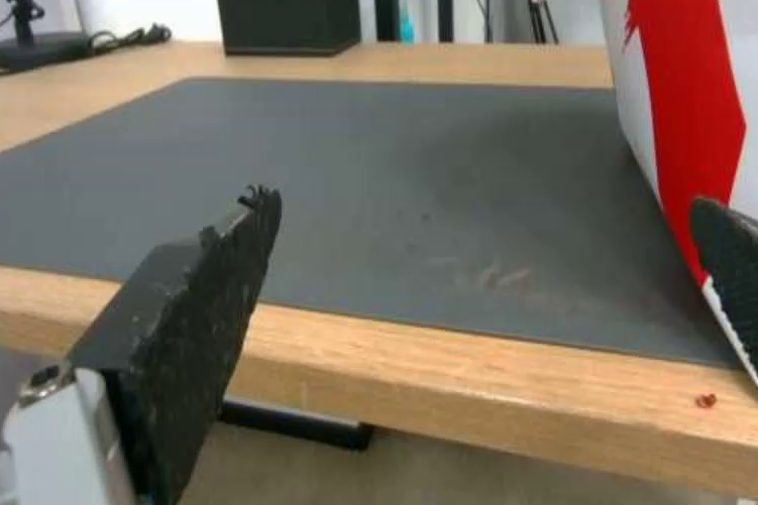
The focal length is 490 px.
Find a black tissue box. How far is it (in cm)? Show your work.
Location: (272, 13)
Opposite edges: (220, 16), (358, 11)
Size in the image = √((358 − 220)² + (16 − 11)²) = 138 px
Actual size ≈ 22.7 cm
Depth = focal length × actual size / size in the image = 490 × 22.7 / 138 = 80.6 cm
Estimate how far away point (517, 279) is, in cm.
29.7
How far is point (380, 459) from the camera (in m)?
1.228
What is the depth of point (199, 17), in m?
0.979
